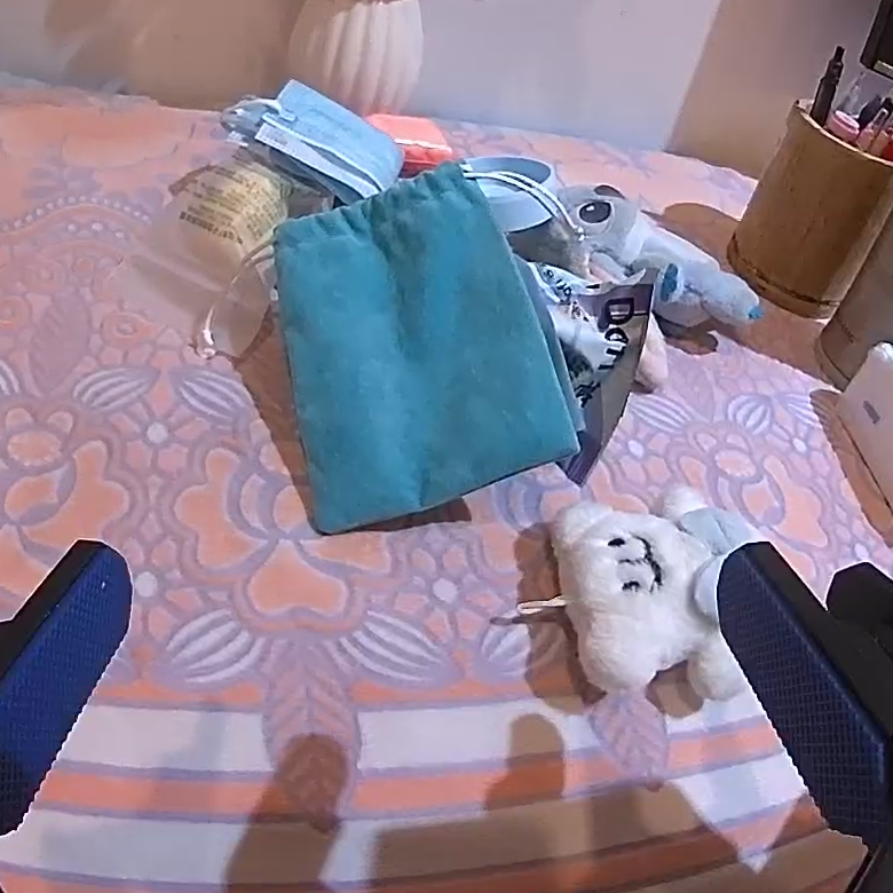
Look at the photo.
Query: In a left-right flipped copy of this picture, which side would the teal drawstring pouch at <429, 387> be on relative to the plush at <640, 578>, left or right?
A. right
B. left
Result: A
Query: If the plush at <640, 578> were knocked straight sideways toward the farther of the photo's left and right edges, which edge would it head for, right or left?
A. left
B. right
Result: A
